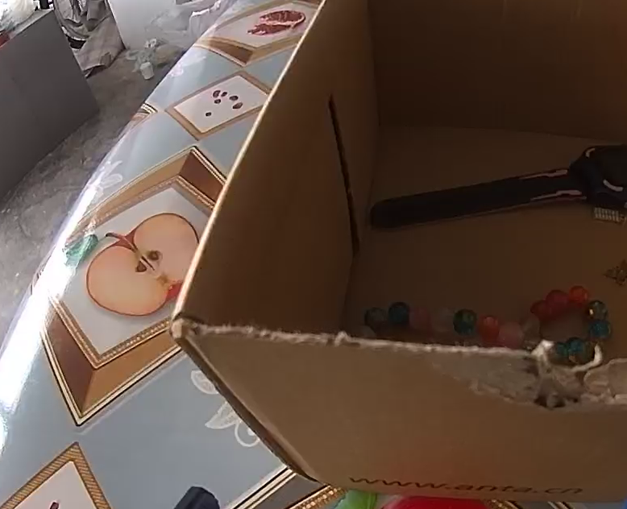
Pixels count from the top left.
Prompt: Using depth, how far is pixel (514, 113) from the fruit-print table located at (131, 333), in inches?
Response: Approx. 9.5 inches

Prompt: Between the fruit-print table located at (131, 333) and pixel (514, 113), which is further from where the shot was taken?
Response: Pixel (514, 113)

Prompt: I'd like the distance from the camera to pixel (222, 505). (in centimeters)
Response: Approx. 16.7 centimeters

